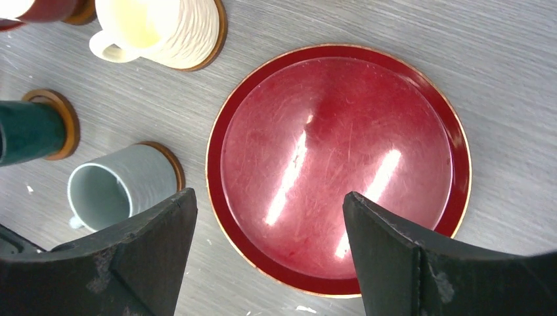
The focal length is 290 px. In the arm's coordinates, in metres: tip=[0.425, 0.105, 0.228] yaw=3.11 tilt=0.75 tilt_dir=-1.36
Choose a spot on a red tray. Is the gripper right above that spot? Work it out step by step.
Red tray: at (337, 124)
Spot straight below the gripper: (309, 151)
Offset right in the image ~ 0.033 m
Offset up in the image ~ 0.033 m
Image right, in the arm's axes = (cos(yaw), sin(yaw)) = (cos(3.11), sin(3.11)) = (-1.000, 0.032)
Image up, in the arm's axes = (-sin(yaw), cos(yaw)) = (-0.032, -1.000)
Move = offset right * image right + offset up * image up = 0.033 * (-1.000, 0.032) + 0.033 * (-0.032, -1.000) = (-0.034, -0.032) m
Goal = tip + move = (0.425, 0.105) + (-0.034, -0.032) = (0.391, 0.073) m
Length of the move = sqrt((-0.034)**2 + (-0.032)**2) = 0.047 m
Lined up (within 0.02 m)? 0.047 >= 0.02, so no
